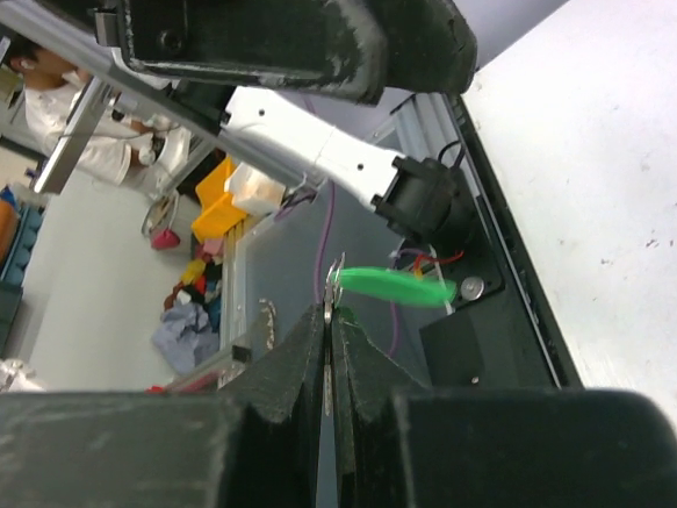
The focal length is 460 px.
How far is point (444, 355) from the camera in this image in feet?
1.783

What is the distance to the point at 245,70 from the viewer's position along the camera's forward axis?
0.117 m

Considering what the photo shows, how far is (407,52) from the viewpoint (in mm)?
118

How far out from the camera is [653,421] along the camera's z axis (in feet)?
0.107

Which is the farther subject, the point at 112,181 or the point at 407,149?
the point at 112,181

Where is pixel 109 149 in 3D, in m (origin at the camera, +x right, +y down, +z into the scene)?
(-0.712, -0.325, 1.411)

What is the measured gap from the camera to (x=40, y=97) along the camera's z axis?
1359 millimetres

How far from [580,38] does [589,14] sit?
36 millimetres

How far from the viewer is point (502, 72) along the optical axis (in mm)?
645

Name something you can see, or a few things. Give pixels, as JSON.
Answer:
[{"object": "green-headed key", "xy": [391, 285]}, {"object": "thin metal keyring", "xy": [333, 278]}]

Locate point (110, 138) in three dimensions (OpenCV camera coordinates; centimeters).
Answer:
(-69.4, -35.0, 138.1)

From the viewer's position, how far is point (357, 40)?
9.4 centimetres

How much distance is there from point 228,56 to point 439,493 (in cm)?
12.3

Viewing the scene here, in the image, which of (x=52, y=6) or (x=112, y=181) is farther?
(x=112, y=181)

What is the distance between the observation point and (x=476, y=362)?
0.511 m

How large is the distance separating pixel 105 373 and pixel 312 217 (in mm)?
1799

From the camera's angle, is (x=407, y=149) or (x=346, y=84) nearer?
(x=346, y=84)

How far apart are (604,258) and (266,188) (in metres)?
0.622
